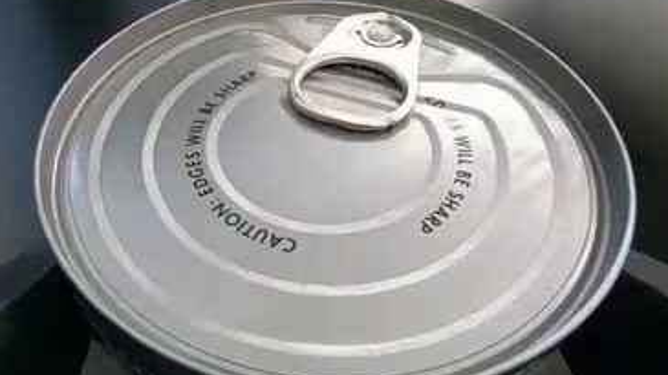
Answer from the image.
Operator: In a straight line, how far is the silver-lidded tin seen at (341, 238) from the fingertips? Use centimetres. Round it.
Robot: The silver-lidded tin seen at (341, 238) is 3 centimetres away.
